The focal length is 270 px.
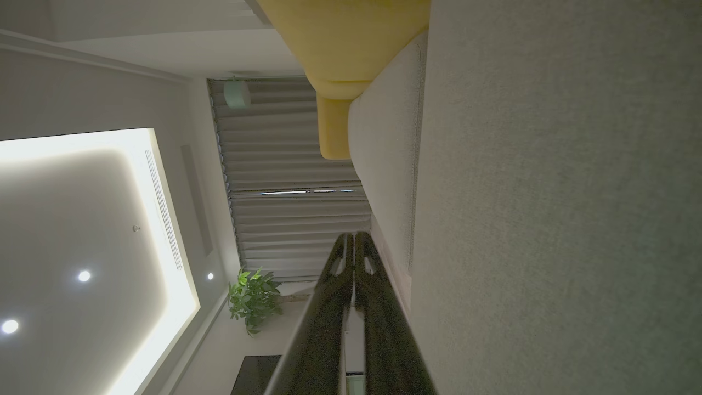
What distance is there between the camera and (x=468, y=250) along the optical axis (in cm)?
23.2

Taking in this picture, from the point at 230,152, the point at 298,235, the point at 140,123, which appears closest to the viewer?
the point at 140,123

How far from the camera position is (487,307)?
0.20 m

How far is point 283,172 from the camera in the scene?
3706 mm

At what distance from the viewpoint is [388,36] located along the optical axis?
24.48 inches

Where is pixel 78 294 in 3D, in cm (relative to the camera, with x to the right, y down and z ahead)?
(-185.6, 50.9, 176.1)

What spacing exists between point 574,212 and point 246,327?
370.0 centimetres

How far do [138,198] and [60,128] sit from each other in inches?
35.86

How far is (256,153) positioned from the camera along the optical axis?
11.812ft

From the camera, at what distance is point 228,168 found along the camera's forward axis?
365.3 cm

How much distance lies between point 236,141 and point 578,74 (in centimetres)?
389.8

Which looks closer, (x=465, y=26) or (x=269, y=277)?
(x=465, y=26)

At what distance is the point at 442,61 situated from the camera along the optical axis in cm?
28.6

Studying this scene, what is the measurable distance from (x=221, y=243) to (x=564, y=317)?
4356 mm

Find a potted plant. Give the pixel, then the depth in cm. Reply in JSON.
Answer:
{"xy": [253, 298], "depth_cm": 331.2}

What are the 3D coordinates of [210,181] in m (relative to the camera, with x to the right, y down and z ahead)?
(-1.913, -0.514, 3.662)

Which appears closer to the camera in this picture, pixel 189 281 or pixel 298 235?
pixel 189 281

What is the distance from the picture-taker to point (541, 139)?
0.15m
